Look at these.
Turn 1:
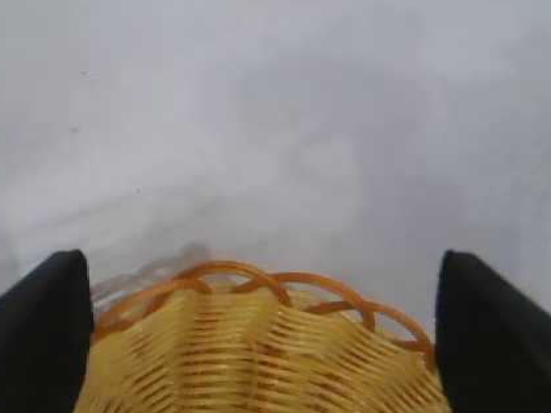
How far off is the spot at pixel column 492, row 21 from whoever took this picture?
33.4 centimeters
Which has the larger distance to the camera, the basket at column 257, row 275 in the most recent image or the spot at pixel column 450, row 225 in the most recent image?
the spot at pixel column 450, row 225 in the most recent image
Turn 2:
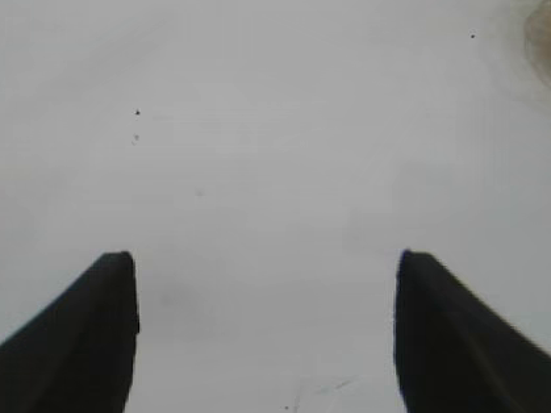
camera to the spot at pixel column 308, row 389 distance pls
34.5 centimeters
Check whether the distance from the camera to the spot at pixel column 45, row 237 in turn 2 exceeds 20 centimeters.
yes
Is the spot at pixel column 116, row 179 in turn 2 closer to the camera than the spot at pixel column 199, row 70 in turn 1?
no
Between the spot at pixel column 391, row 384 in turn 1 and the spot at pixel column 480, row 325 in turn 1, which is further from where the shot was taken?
the spot at pixel column 391, row 384 in turn 1
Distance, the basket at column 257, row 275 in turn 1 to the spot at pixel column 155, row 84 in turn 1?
8.7 centimeters
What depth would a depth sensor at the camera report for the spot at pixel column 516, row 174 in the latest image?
40.5 centimeters
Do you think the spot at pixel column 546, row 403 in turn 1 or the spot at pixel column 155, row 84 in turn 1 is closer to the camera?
the spot at pixel column 546, row 403 in turn 1
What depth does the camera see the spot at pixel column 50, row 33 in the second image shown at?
47.2 centimeters
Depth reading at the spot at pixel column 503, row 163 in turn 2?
40.9 centimeters
